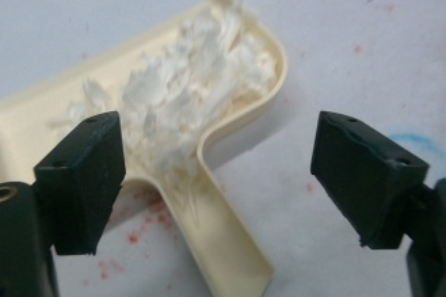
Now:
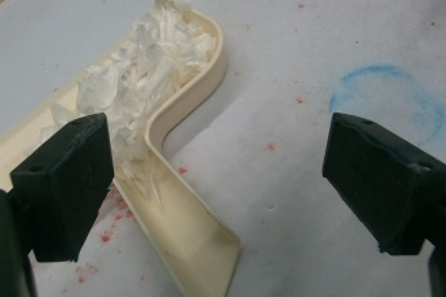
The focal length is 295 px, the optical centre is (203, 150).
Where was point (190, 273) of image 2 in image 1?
[218, 292]
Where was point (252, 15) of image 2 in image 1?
[309, 43]
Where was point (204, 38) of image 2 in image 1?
[266, 59]
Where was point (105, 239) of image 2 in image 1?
[132, 239]
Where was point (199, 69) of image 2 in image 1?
[260, 95]
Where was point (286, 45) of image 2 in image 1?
[338, 87]
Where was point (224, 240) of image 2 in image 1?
[254, 268]
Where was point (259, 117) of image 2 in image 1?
[302, 154]
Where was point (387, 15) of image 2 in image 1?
[434, 87]
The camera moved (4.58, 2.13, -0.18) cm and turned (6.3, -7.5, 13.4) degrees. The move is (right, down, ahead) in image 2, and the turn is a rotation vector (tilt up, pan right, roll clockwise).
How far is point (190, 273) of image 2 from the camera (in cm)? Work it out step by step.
In image 1: (218, 292)
Lens distortion: small
Corrected for the turn = (218, 292) rotated by (-6.3, 7.5, -13.4) degrees = (299, 325)
Disparity in x = 299 - 190 = 109 px
Pixels from centre = 299 - 203 = 96 px
Depth = (focal length * move right - pixels from centre * move ahead) / disparity = (295 * 4.58 - 96 * (-0.18)) / 109 = (1351.1 - (-17.28)) / 109 = 1368.38 / 109 = 12.6 cm
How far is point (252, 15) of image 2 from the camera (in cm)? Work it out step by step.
In image 1: (309, 43)
Lens distortion: small
Corrected for the turn = (309, 43) rotated by (-6.3, 7.5, -13.4) degrees = (325, 48)
Disparity in x = 325 - 252 = 73 px
Pixels from centre = 325 - 203 = 122 px
Depth = (focal length * move right - pixels from centre * move ahead) / disparity = (295 * 4.58 - 122 * (-0.18)) / 73 = (1351.1 - (-21.96)) / 73 = 1373.06 / 73 = 18.8 cm
